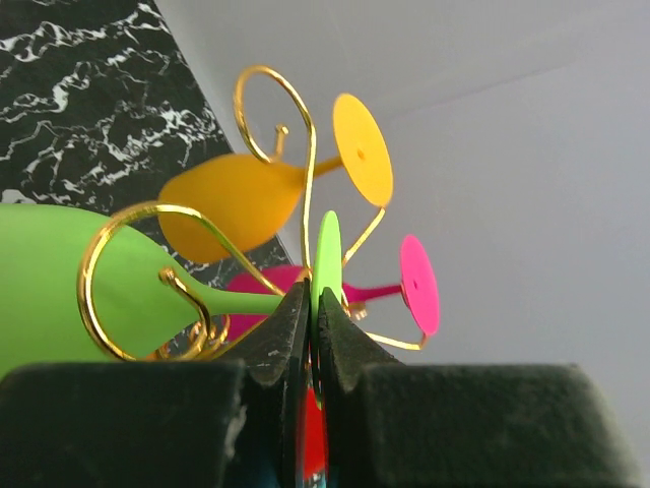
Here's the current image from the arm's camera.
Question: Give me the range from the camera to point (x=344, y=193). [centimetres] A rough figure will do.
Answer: Estimated at 68 centimetres.

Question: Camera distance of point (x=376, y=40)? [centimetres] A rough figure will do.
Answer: That's 54 centimetres.

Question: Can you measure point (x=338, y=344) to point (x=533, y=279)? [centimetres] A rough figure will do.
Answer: I'd say 65 centimetres.

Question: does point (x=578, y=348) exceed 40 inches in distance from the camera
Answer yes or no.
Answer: No.

